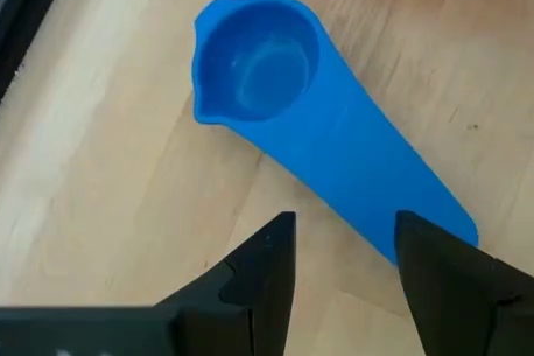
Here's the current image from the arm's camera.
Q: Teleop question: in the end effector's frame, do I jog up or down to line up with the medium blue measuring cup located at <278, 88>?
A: up
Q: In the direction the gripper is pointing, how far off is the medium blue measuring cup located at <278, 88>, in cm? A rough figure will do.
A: 6 cm
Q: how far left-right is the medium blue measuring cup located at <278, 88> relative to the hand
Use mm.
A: left by 24 mm
